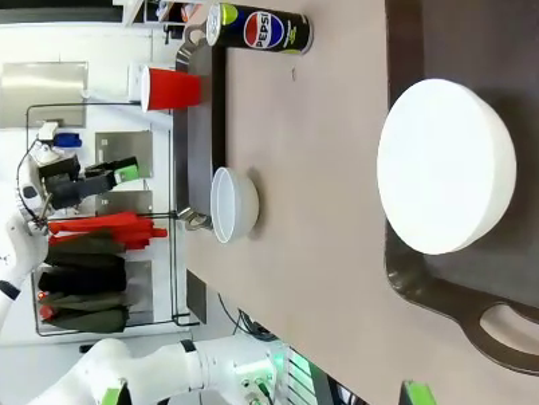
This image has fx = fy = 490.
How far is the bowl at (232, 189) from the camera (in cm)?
69.3
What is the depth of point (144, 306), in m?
4.434
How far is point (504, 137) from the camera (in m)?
0.253
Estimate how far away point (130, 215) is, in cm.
407.1
